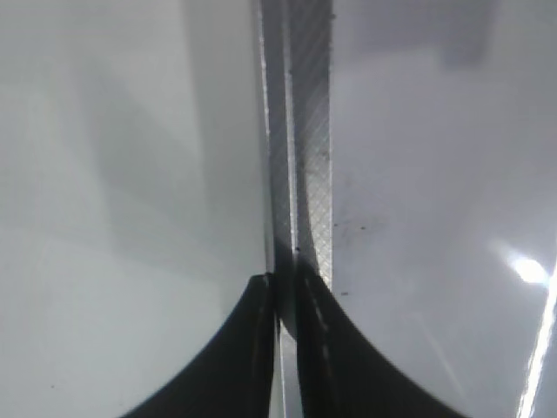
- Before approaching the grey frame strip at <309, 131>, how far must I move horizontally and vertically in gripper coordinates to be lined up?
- 0.6 cm to the right, 4.9 cm up
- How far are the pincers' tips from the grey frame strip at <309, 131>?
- approx. 5.0 cm
